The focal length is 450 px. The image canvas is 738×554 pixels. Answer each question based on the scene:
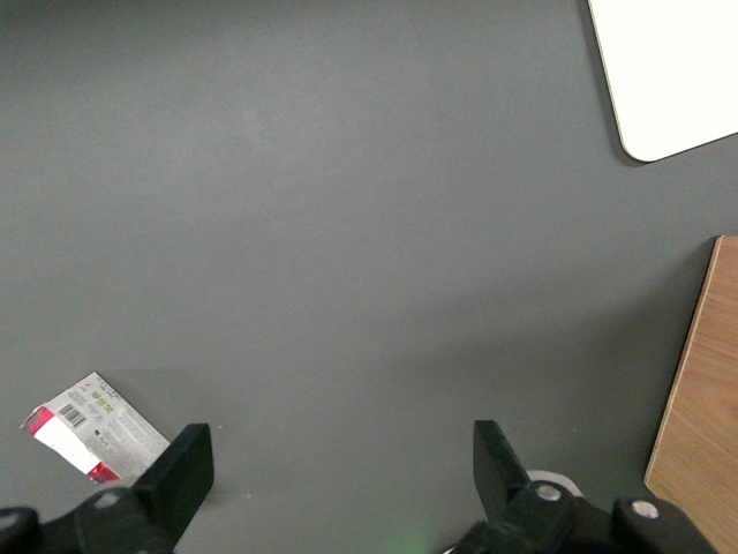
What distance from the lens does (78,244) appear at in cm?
56.9

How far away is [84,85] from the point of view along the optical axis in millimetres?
531

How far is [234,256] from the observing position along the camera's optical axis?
571 millimetres

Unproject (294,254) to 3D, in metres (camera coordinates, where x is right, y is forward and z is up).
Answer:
(-0.099, 0.570, 0.036)

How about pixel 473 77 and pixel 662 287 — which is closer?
pixel 473 77

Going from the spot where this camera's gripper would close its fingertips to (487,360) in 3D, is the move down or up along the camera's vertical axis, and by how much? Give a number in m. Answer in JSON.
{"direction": "down", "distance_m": 0.051}

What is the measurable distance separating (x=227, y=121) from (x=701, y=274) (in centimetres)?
62.3

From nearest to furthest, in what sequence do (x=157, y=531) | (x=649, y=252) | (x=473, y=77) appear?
(x=157, y=531)
(x=473, y=77)
(x=649, y=252)

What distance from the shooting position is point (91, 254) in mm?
572

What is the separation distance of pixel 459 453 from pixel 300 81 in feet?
1.734

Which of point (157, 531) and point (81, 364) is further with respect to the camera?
point (81, 364)

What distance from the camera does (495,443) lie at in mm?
127

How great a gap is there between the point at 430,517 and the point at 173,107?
0.650 metres

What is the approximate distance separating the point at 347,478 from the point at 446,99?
1.710 feet

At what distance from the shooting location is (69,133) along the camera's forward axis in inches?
21.33

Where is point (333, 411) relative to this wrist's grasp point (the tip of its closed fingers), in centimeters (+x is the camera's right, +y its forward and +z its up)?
(-4.1, 45.0, -12.4)

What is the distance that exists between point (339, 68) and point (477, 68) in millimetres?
163

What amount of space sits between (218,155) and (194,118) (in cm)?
5.1

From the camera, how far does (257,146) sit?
0.543 metres

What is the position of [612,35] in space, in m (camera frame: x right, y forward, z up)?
(0.278, 0.514, 0.287)

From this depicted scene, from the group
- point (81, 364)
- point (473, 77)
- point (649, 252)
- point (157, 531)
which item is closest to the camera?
point (157, 531)

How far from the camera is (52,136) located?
1.780 ft

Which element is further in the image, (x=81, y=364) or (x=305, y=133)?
(x=81, y=364)

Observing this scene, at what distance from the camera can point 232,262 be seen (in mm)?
572

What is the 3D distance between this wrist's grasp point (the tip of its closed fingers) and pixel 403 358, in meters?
0.439

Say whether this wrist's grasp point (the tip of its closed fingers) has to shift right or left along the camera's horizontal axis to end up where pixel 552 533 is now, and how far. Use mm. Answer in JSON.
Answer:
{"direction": "right", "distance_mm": 48}

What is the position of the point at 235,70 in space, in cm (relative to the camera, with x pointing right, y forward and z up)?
(-16.1, 52.6, 25.1)
